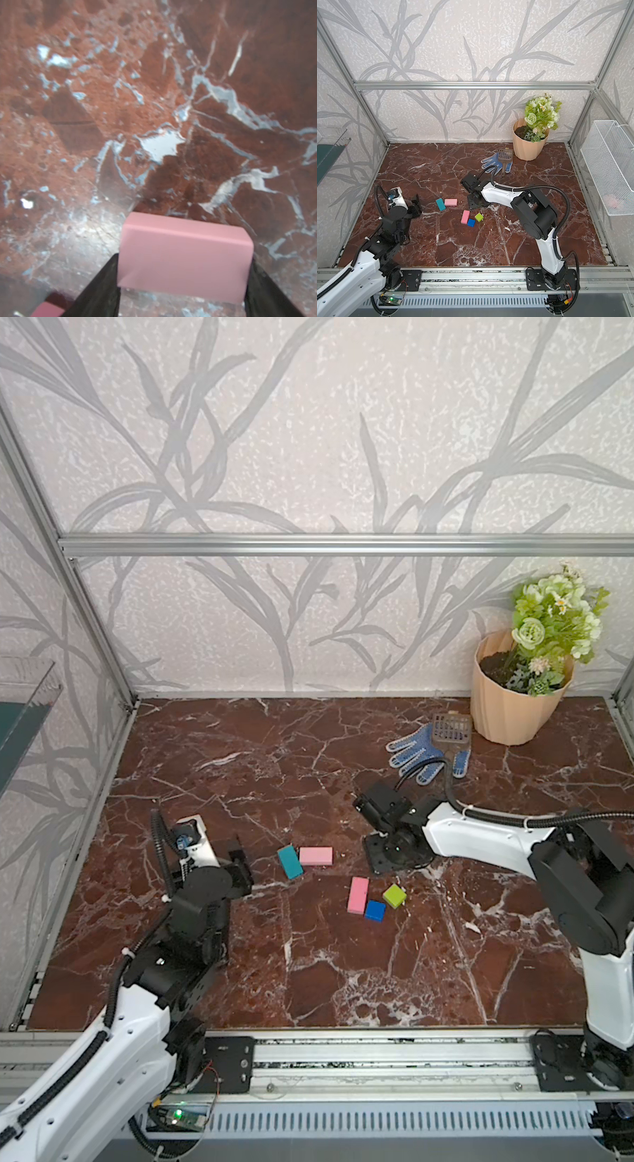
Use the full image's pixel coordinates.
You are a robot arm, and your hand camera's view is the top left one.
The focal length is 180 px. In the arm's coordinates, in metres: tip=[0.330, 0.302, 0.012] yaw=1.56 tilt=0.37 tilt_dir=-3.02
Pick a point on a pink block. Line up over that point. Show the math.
Pink block: at (185, 252)
Going straight down, the gripper lands at: (177, 262)
Gap right in the image: about 0.004 m
Gap up in the image: about 0.013 m
Image right, in the arm's axes = (cos(yaw), sin(yaw)) = (cos(1.56), sin(1.56)) = (0.011, 1.000)
Image up, in the arm's axes = (-sin(yaw), cos(yaw)) = (-1.000, 0.011)
Move = gap right * image right + gap up * image up = 0.004 * (0.011, 1.000) + 0.013 * (-1.000, 0.011) = (-0.013, 0.004) m
Goal = tip + move = (0.330, 0.302) + (-0.013, 0.004) = (0.317, 0.306) m
Distance to move = sqrt((-0.013)^2 + 0.004^2) = 0.014 m
Lined up already (within 0.02 m)? 0.014 < 0.02, so yes
